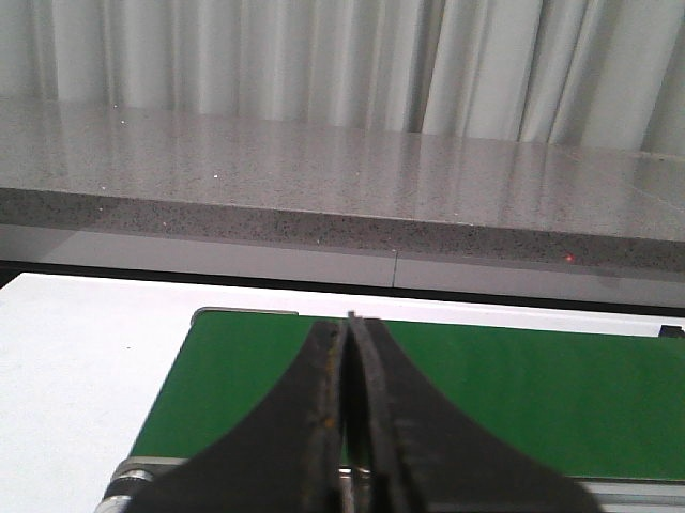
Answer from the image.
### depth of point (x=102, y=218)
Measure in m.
0.576 metres.

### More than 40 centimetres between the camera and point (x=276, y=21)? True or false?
True.

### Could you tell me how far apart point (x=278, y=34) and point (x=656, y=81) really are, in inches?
31.6 inches.

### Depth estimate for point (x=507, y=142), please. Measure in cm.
113.5 centimetres.

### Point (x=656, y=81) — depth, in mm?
1129 millimetres.

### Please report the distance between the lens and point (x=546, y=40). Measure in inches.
42.4 inches.

